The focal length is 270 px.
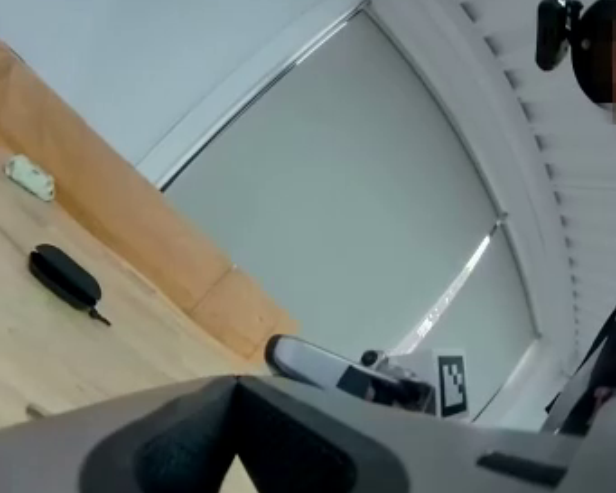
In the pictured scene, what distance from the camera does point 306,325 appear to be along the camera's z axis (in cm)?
136.7

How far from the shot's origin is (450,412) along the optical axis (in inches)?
8.45

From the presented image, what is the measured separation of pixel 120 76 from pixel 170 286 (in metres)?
0.816

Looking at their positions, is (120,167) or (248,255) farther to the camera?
(248,255)

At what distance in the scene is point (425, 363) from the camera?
225 millimetres

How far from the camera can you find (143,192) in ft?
2.629

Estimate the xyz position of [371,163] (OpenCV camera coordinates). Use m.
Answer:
(0.336, -0.424, 1.414)

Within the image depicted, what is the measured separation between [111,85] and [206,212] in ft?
2.076

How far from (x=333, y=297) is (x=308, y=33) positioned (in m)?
1.236

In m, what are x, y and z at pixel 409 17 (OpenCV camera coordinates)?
(0.648, -1.270, 1.299)

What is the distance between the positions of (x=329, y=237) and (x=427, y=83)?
1164 millimetres

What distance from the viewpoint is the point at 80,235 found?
0.631 metres

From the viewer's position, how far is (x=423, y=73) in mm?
1527

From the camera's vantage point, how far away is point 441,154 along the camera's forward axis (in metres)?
1.645

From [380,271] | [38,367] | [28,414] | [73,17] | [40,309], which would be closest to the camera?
[28,414]

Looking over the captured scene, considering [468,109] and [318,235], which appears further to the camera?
[468,109]

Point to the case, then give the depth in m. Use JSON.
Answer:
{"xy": [65, 271], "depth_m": 0.365}

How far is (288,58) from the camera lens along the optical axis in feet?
3.260
